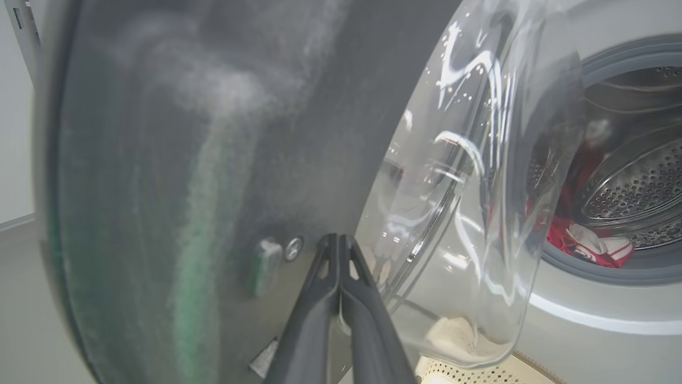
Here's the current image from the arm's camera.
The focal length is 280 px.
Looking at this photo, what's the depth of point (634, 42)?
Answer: 0.32 metres
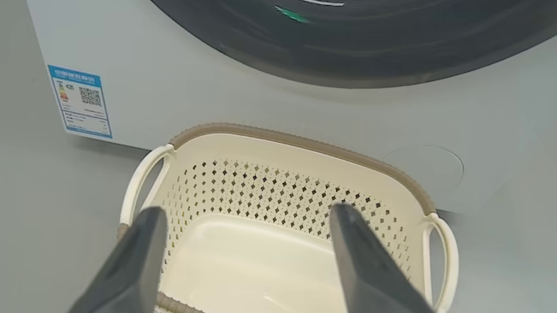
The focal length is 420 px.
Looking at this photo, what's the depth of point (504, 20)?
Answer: 0.34 metres
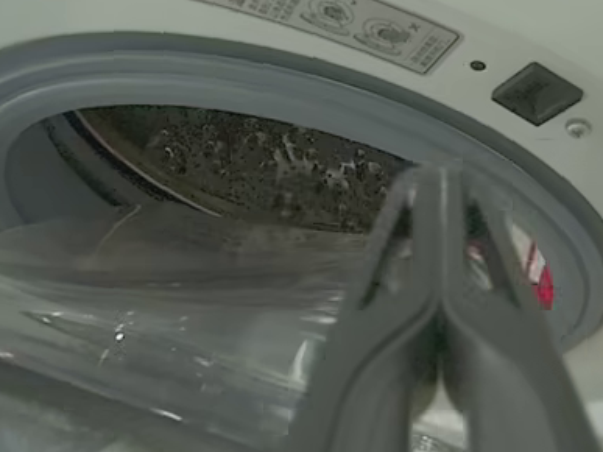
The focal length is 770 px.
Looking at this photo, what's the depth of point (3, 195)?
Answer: 0.40 metres
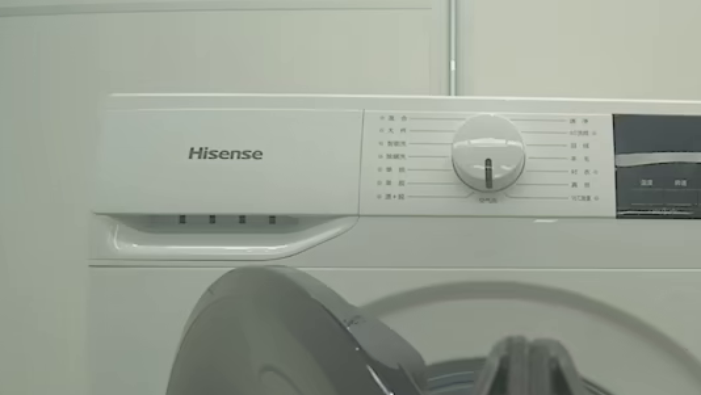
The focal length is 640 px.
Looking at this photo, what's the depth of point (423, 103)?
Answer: 0.49 metres
